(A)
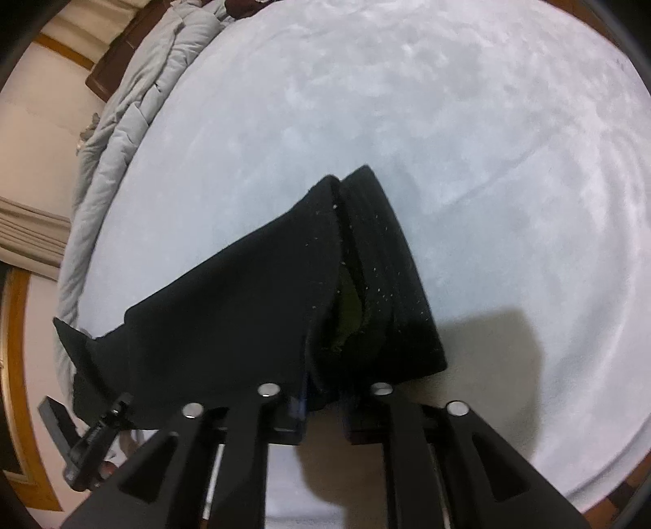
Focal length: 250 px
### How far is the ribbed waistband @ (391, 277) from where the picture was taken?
roughly 11.6 cm

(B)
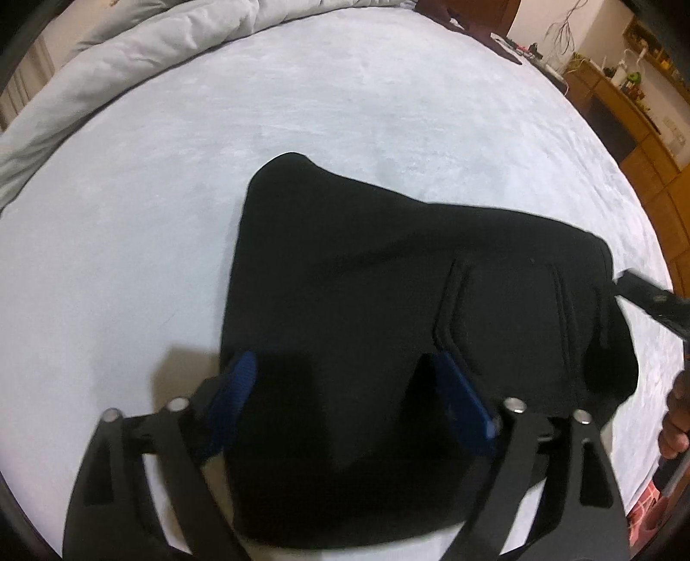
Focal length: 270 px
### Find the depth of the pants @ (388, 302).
roughly 15.0 cm

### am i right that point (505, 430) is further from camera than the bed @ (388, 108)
no

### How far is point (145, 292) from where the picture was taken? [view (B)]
roughly 13.7 cm

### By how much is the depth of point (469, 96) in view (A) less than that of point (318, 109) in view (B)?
11.8 cm

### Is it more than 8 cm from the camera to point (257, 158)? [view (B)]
yes

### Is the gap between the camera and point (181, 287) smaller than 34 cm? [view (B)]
yes

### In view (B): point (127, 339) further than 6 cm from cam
yes

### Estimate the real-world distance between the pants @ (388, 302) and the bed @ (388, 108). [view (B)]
roughly 23.9 cm

